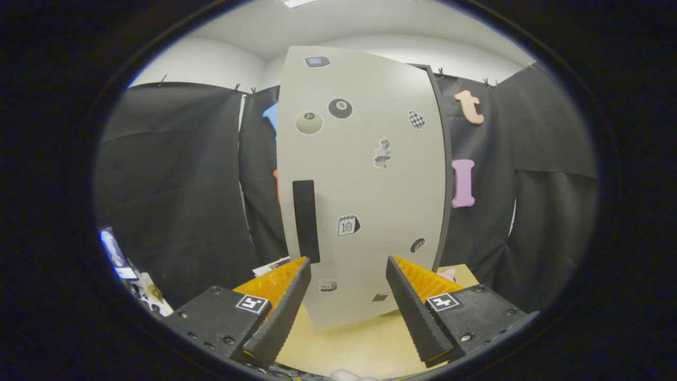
Give the depth of the point at 386,181 relative to the camera.
A. 0.203 meters
B. 0.692 meters
C. 0.306 meters
D. 0.460 meters
C
Give the depth of the point at 472,112 relative to the camera.
A. 0.719 meters
B. 1.028 meters
A
Give the depth of the point at 385,116 relative to the camera.
A. 0.285 meters
B. 0.196 meters
A
Give the depth of the point at 397,162 relative to the camera.
A. 0.308 meters
B. 0.142 meters
C. 0.453 meters
D. 0.209 meters
A
Give the depth of the point at 252,149 relative to the camera.
A. 0.999 meters
B. 1.727 meters
A
Give the depth of the point at 223,259 relative to the camera.
A. 3.353 meters
B. 1.716 meters
C. 6.554 meters
D. 0.878 meters
D
What's the z-distance of the point at 458,295 from the camera?
A. 0.045 meters
B. 0.069 meters
C. 0.029 meters
B
